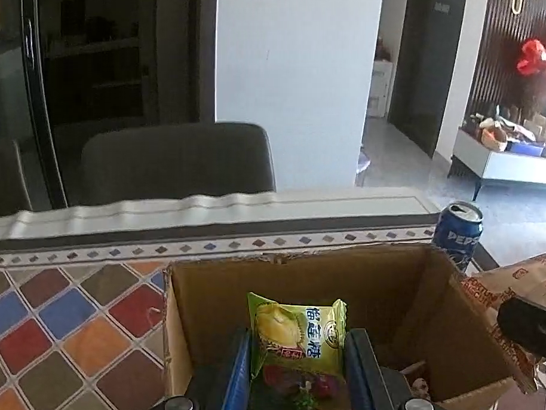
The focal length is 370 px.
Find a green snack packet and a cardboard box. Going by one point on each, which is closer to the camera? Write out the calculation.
Green snack packet: pixel (290, 336), depth ≈ 11.7 cm
Cardboard box: pixel (403, 293), depth ≈ 34.2 cm
Compare the depths: 11.7 < 34.2
Answer: green snack packet
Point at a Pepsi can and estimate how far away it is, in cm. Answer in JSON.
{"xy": [459, 223], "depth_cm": 43.9}
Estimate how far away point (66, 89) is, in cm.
255.4
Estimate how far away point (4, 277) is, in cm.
42.6
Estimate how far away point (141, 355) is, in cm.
36.5
